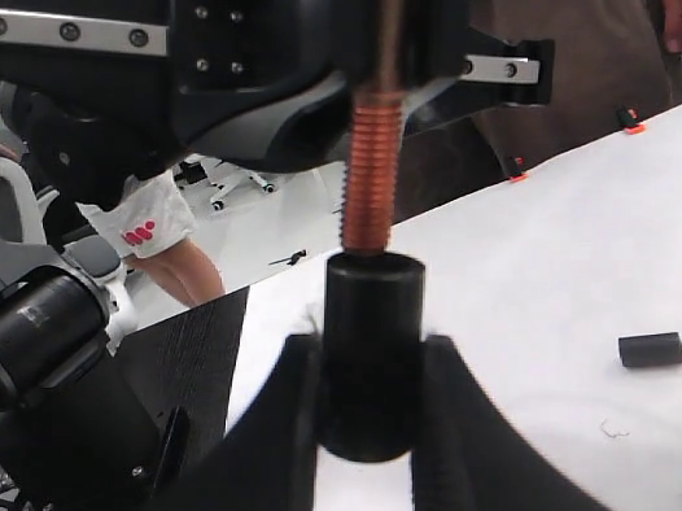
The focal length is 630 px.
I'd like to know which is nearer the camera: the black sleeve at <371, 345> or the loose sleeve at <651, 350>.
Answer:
The black sleeve
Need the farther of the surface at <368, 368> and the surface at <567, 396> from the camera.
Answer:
The surface at <567, 396>
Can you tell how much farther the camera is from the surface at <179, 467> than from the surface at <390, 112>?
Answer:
Roughly 38.9 cm
